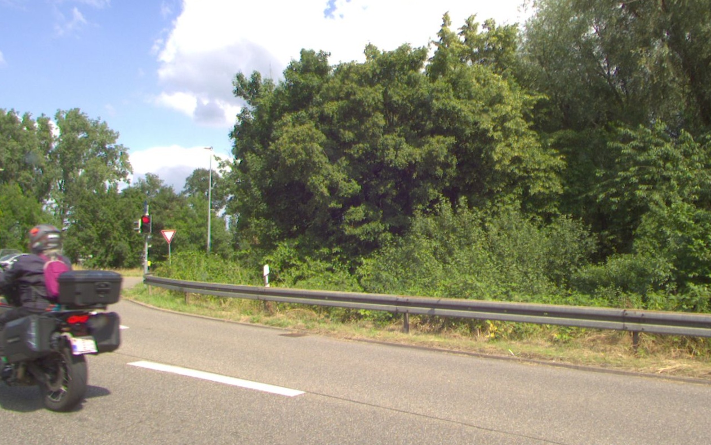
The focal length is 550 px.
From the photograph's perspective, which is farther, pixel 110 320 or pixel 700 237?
pixel 700 237

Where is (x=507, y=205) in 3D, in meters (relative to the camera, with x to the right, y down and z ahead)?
(6.57, -0.72, 23.72)

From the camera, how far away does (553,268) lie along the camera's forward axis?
19273 millimetres

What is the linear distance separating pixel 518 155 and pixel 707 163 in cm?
692

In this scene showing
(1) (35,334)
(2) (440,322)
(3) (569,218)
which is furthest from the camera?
(3) (569,218)

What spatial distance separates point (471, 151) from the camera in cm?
2393

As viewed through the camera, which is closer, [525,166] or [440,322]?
[440,322]

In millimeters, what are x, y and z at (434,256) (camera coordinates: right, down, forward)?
(2656, 1116, 18471)

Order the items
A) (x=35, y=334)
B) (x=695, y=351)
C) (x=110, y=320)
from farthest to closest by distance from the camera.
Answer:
(x=695, y=351), (x=110, y=320), (x=35, y=334)

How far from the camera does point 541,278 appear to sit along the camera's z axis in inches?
716

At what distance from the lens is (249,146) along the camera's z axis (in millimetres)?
29902

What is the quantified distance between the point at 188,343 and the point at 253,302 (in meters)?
5.29

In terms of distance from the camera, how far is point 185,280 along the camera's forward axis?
15.6 m

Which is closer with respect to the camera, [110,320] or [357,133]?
[110,320]

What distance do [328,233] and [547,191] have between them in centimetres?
1046

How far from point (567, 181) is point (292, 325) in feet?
54.4

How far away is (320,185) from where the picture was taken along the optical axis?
2128 cm

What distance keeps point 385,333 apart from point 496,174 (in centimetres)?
1489

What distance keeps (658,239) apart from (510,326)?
6.14 meters

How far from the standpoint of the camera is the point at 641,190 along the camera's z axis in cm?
2050

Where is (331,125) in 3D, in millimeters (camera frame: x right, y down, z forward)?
(-1086, -4274, 25632)

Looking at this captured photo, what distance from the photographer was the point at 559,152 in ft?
77.6

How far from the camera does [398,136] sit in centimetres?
2147
